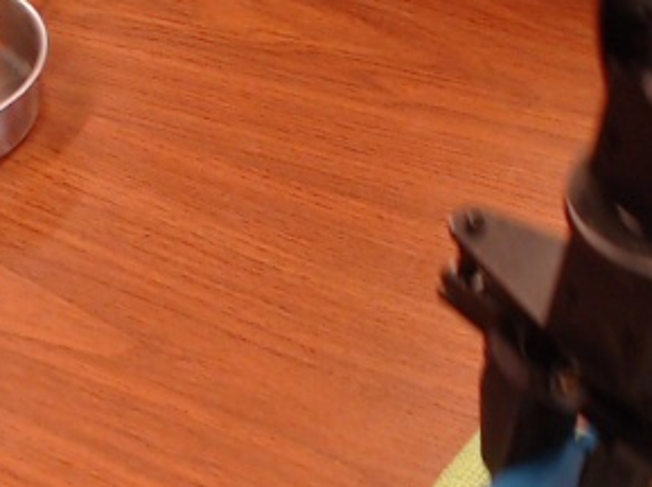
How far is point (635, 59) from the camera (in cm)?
26.3
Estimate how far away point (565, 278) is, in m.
0.31
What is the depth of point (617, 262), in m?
0.28
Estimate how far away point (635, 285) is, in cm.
28.8
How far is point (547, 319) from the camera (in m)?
0.32
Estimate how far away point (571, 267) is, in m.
0.30
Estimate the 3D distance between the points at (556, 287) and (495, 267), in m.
0.01
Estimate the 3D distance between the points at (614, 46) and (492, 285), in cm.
9.4
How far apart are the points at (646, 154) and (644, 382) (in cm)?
6.0
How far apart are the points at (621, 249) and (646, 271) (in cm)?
0.7
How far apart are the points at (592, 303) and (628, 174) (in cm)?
3.8
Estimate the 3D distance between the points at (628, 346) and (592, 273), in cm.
1.8
